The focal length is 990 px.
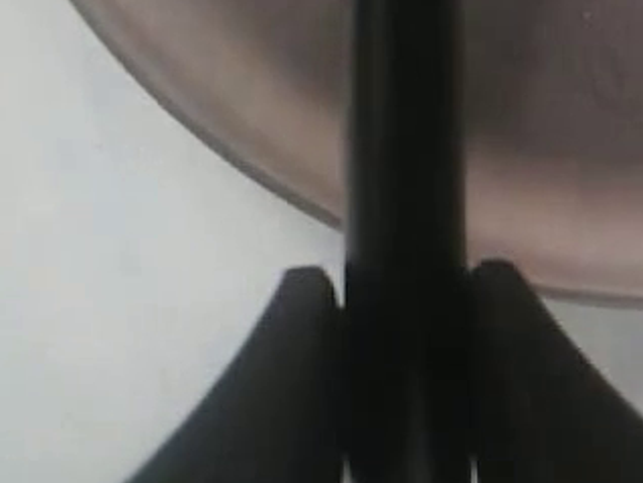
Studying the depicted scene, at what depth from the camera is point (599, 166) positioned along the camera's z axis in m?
0.19

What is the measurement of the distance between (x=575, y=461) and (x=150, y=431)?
176mm

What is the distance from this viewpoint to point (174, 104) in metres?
0.20

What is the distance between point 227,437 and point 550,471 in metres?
0.03

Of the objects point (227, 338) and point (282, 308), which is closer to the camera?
point (282, 308)

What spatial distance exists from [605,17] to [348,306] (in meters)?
0.10

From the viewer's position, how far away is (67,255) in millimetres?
232

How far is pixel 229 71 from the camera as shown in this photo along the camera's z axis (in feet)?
0.65

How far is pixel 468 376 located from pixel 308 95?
10.4 centimetres

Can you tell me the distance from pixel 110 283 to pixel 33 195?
0.086 feet

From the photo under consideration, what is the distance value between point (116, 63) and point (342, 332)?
0.426 feet

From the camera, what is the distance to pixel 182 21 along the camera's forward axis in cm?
19.7

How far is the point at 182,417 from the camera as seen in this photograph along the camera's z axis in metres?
0.24

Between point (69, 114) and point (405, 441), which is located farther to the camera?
point (69, 114)

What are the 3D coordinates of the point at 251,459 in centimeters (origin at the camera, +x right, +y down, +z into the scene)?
(-0.6, 1.7, 8.4)

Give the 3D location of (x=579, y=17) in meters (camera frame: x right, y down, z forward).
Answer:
(0.049, -0.043, 0.184)

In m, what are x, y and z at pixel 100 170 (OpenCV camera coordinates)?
(-0.049, -0.016, 0.225)

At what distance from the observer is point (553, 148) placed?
0.631 ft

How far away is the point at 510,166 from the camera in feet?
0.64

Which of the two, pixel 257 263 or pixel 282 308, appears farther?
pixel 257 263

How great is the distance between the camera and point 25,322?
0.784 feet
